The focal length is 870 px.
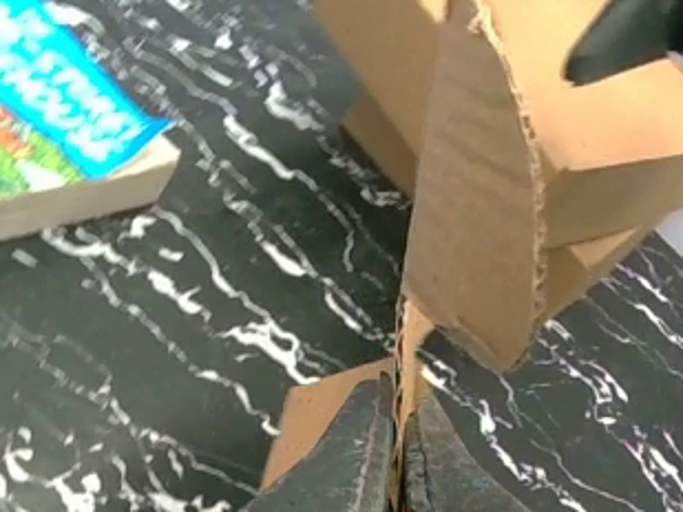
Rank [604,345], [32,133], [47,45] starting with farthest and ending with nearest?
[604,345], [47,45], [32,133]

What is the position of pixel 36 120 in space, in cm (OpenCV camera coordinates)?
(-13.5, -6.0, 40.1)

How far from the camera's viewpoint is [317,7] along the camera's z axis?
0.508 m

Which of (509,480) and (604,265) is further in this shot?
(604,265)

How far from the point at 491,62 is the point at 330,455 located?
0.055 metres

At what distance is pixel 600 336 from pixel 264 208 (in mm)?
250

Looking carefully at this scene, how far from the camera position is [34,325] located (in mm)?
364

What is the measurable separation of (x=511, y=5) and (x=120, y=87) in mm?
229

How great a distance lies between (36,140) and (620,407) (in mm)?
371

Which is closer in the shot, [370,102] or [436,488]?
[436,488]

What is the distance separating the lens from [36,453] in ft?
1.079

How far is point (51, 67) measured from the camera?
43.2cm

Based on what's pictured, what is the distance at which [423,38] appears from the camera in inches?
17.97

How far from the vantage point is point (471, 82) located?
118 mm

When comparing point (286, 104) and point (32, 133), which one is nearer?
point (32, 133)

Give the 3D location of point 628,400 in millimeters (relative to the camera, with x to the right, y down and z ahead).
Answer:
(186, 94, 545)

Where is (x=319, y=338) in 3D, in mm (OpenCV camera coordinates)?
(-10, 42, 441)

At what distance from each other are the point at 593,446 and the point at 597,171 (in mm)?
167

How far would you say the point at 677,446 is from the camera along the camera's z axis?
1.777 ft

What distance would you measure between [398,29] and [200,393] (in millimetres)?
220

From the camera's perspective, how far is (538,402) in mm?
497

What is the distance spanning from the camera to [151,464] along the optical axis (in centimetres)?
34.9

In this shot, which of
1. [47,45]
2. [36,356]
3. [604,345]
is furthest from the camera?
[604,345]
